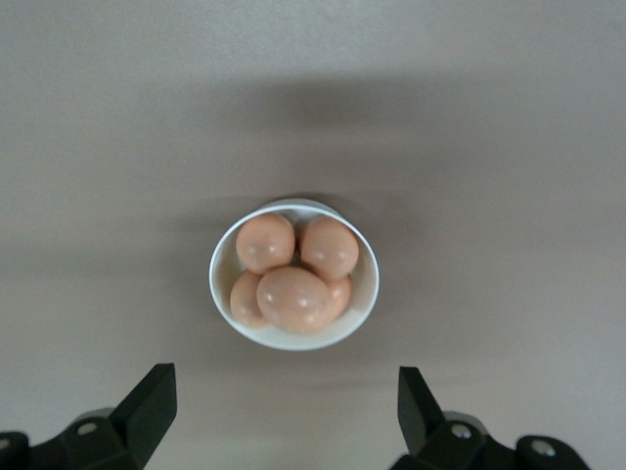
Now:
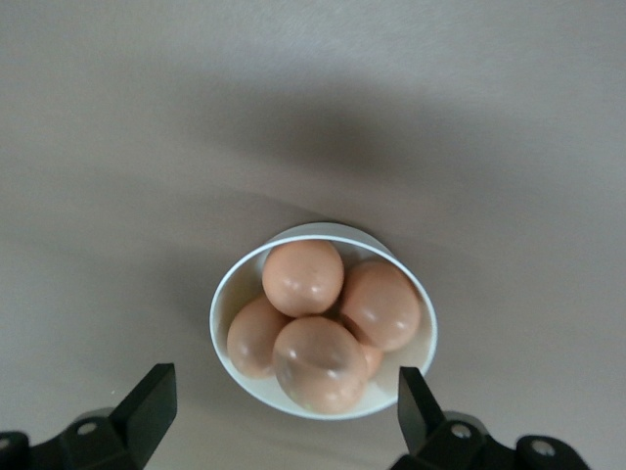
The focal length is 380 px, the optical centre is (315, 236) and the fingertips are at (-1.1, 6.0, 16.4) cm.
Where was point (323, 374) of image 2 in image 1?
[297, 305]
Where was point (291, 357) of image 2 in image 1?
[269, 300]
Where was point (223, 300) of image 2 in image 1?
[219, 275]
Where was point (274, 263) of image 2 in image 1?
[241, 239]
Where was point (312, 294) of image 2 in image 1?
[271, 252]
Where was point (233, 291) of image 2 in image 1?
[224, 269]
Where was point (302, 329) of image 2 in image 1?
[273, 278]
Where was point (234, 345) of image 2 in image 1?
[236, 309]
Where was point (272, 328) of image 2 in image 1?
[257, 287]
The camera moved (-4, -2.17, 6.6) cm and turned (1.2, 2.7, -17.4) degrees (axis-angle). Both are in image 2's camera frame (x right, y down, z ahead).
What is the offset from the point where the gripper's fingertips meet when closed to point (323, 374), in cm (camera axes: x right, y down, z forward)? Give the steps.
Same point in image 1: (297, 305)
Lens distortion: small
Corrected for the turn = (297, 305) rotated by (-1.2, -2.7, 17.4) degrees = (258, 302)
Shift in y = 302 − 374 = -72 px
Pixels from centre = 302 − 236 = 66 px
Depth = (focal length × move down − pixels from centre × move ahead) ÷ shift = (380 × (-2.17) − 66 × 6.6) ÷ (-72) = (-824.6 − 435.6) ÷ (-72) = -1260.2 ÷ (-72) = 17.5 cm
Right of the camera = (x − centre x) × depth ÷ focal length = (323 − 315) × 17.5 ÷ 380 = 0.4 cm
Down from the camera = (y − centre y) × depth ÷ focal length = (374 − 236) × 17.5 ÷ 380 = 6.4 cm
From the fingertips = (right, down, depth) − fingertips = (0.4, 6.4, 17.5) − (-1.1, 6.0, 16.4) = (1.5, 0.4, 1.1) cm
If I closed now, would that point be between the fingertips? maybe
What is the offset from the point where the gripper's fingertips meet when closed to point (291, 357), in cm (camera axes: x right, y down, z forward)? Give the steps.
Same point in image 1: (269, 300)
Lens distortion: small
Corrected for the turn = (269, 300) rotated by (-1.2, -2.7, 17.4) degrees = (232, 289)
Shift in y = 289 − 357 = -68 px
Pixels from centre = 289 − 236 = 53 px
Depth = (focal length × move down − pixels from centre × move ahead) ÷ shift = (380 × (-2.17) − 53 × 6.6) ÷ (-68) = (-824.6 − 349.8) ÷ (-68) = -1174.4 ÷ (-68) = 17.3 cm
Right of the camera = (x − centre x) × depth ÷ focal length = (291 − 315) × 17.3 ÷ 380 = -1.1 cm
Down from the camera = (y − centre y) × depth ÷ focal length = (357 − 236) × 17.3 ÷ 380 = 5.5 cm
From the fingertips = (right, down, depth) − fingertips = (-1.1, 5.5, 17.3) − (-1.1, 6.0, 16.4) = (0.0, -0.5, 0.9) cm
If I closed now, would that point be between the fingertips? maybe
